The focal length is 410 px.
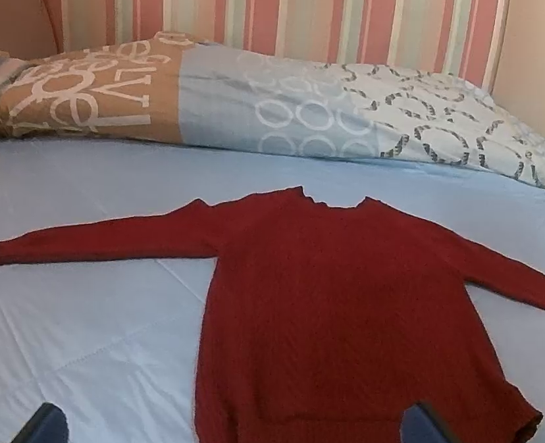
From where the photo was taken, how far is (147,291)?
21.05 inches

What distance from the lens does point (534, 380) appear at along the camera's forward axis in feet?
1.502

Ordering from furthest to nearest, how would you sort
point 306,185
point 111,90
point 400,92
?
point 400,92, point 111,90, point 306,185

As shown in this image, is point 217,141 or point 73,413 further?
point 217,141

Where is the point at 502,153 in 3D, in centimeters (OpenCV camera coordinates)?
(66.9, -22.1, 103.8)

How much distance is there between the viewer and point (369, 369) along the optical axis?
0.444 meters

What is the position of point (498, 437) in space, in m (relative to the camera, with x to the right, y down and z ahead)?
(0.262, 0.226, 0.355)

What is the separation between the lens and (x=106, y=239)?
619 millimetres

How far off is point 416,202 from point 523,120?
3.655ft

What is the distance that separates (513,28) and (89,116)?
1862 mm

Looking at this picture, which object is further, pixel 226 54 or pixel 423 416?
pixel 226 54

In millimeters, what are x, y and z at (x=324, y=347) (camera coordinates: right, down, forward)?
(64, 149, 469)

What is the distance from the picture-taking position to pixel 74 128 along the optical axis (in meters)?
0.989

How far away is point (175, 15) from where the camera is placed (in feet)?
5.572

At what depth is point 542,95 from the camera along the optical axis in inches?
54.33

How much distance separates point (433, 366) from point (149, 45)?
1545mm

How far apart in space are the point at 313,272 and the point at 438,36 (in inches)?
65.68

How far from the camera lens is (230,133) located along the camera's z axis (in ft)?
3.204

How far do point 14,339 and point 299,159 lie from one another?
0.750 metres

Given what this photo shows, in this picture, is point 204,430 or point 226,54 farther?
point 226,54

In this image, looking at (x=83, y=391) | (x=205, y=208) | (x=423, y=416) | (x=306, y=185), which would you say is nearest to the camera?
(x=423, y=416)

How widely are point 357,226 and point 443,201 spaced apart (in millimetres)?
305

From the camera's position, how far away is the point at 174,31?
1.663 m
